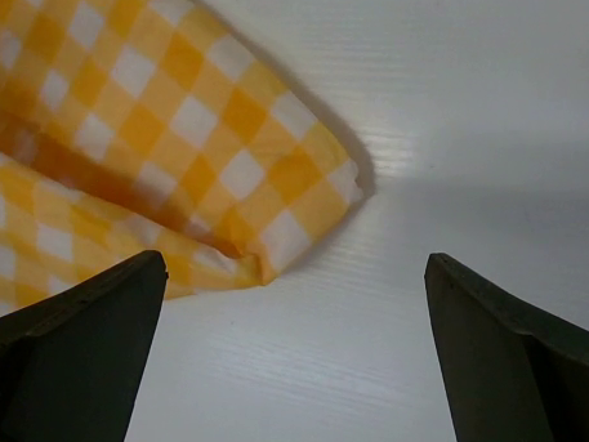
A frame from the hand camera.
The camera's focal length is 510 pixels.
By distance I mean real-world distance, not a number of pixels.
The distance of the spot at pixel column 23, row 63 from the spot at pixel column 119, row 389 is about 272 mm.
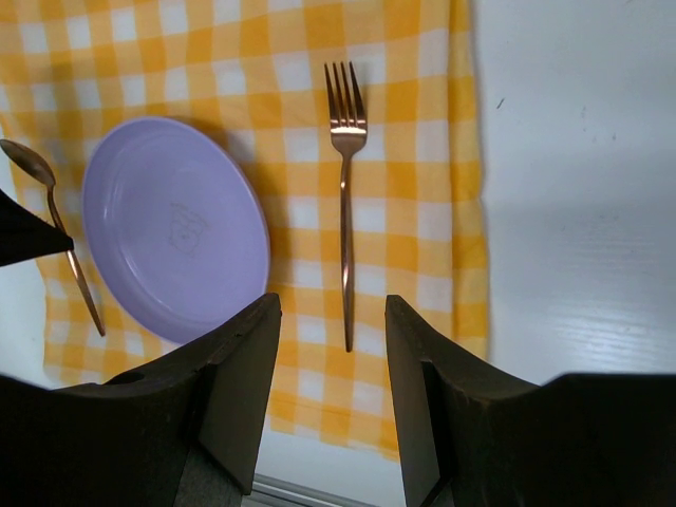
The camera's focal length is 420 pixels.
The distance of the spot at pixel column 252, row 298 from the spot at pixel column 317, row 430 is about 126 mm.
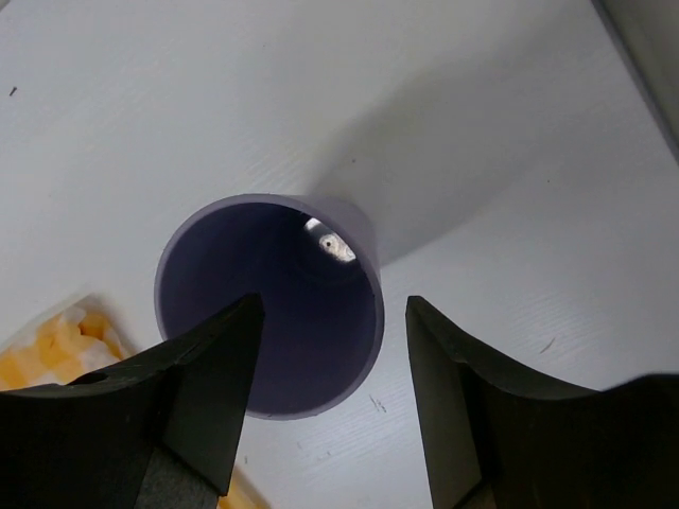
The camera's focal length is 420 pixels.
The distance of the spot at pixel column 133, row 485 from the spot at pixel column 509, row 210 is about 236 mm.
